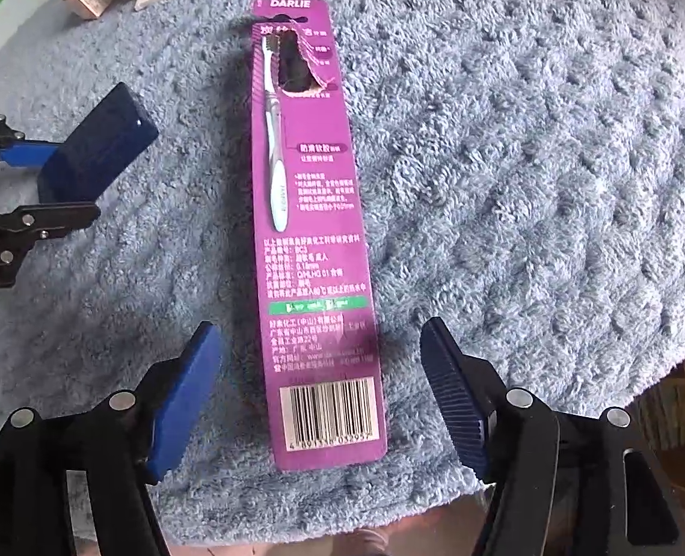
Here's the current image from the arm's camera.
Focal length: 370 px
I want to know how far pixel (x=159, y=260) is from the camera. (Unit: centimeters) 16.3
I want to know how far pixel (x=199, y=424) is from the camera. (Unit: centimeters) 14.6
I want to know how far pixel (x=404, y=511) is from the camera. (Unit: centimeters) 12.5
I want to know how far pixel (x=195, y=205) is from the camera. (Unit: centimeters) 16.4
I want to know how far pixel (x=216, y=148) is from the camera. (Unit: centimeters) 16.6
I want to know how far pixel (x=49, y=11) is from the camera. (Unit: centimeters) 29.1
